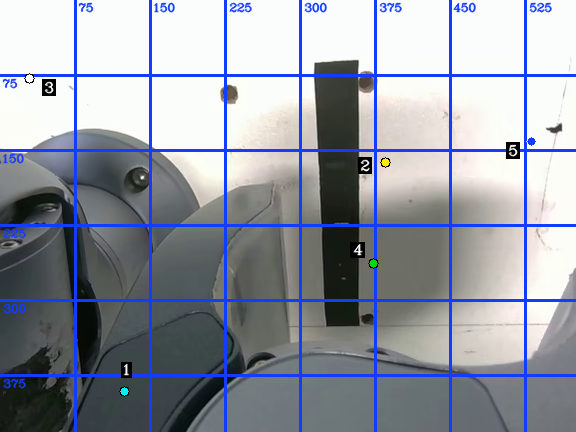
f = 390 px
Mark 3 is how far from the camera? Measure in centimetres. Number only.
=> 18.7
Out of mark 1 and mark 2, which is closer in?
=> mark 1
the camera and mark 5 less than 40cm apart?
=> Yep
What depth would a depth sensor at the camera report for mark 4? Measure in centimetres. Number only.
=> 22.0
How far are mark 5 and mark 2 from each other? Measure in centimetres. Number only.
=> 6.8
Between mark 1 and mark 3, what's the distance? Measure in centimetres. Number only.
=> 18.6
